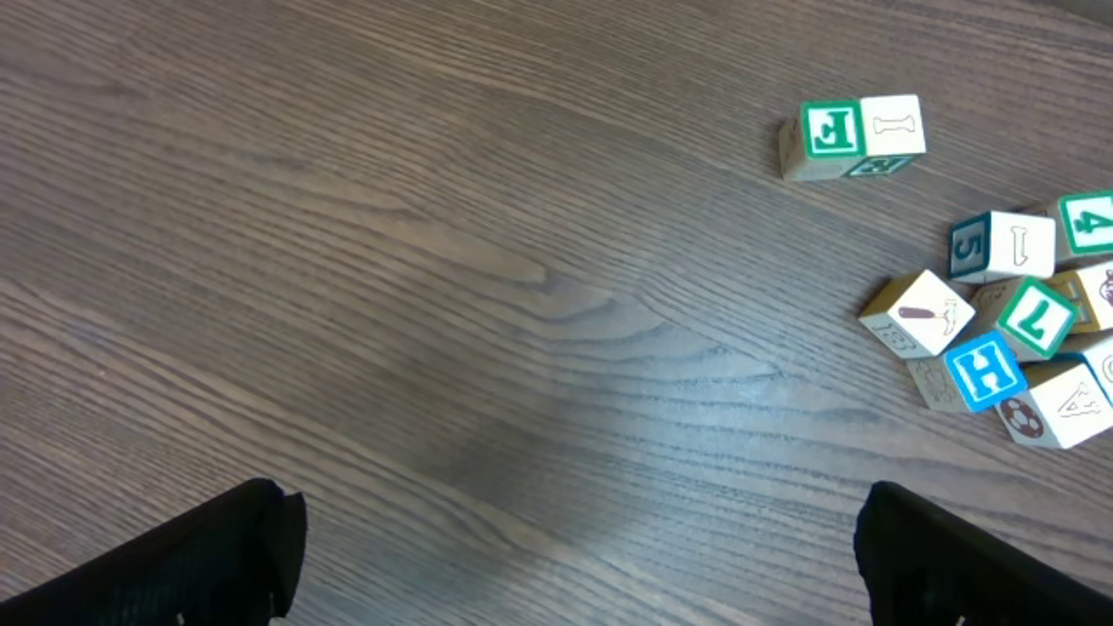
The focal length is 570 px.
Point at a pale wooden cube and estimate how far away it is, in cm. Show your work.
Location: (917, 313)
Edges: (889, 345), (945, 283)
Size in the image = sqrt((945 - 889)^2 + (345 - 283)^2) = 84 px
Real size ≈ 3.8 cm
Distance from the camera = focal length * real size / size in the image = 570 * 3.8 / 84 = 25.8 cm
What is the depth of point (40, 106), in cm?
31.6
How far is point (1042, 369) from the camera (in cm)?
26.7
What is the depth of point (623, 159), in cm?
30.7
